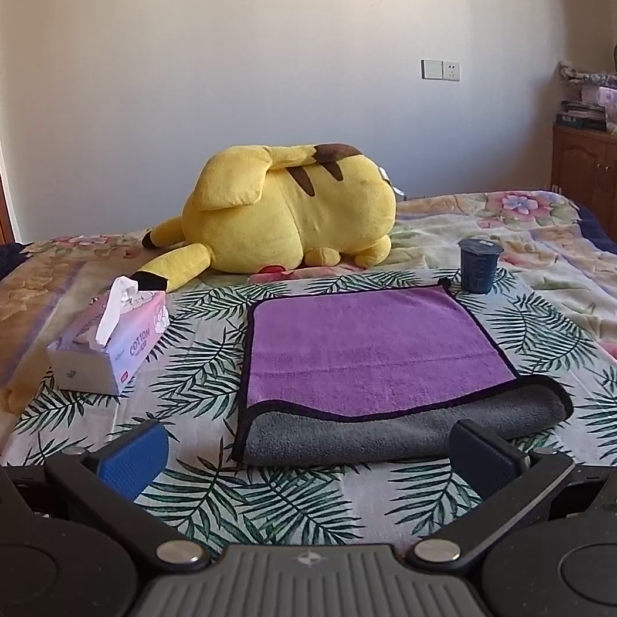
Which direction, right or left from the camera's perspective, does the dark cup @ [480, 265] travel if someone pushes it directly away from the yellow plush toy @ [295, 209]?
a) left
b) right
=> b
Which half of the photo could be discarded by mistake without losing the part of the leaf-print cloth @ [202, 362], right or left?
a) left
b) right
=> b
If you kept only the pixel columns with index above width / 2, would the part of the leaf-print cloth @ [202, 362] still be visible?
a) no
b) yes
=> a
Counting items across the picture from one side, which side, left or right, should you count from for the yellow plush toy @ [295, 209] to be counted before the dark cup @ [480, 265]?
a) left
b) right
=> a
